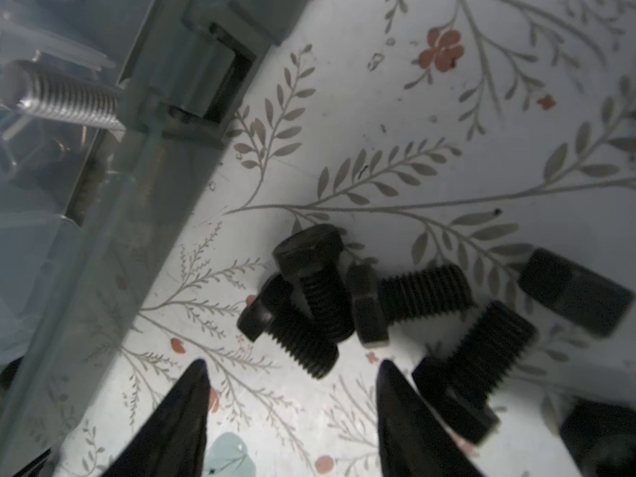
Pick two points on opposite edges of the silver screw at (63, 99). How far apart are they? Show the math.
Real size ~ 1.4 cm
Opposite edges: (58, 120), (70, 77)
Size in pixels = sqrt((70 - 58)**2 + (120 - 77)**2) = 45 px
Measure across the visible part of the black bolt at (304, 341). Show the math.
Real size ~ 3.5 cm
Opposite edges: (255, 299), (333, 366)
Size in pixels = sqrt((333 - 255)**2 + (366 - 299)**2) = 103 px
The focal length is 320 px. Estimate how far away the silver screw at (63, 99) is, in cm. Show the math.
Depth = focal length * real size / size in pixels = 320 * 1.4 / 45 = 10.0 cm
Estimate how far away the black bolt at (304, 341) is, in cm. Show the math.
Depth = focal length * real size / size in pixels = 320 * 3.5 / 103 = 10.9 cm
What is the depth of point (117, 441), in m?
0.16
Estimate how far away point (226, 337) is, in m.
0.13
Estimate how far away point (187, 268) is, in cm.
13.9
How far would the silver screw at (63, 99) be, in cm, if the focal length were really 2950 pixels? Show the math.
Depth = focal length * real size / size in pixels = 2950 * 1.4 / 45 = 91.8 cm
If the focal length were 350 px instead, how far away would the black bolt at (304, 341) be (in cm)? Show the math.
Depth = focal length * real size / size in pixels = 350 * 3.5 / 103 = 11.9 cm
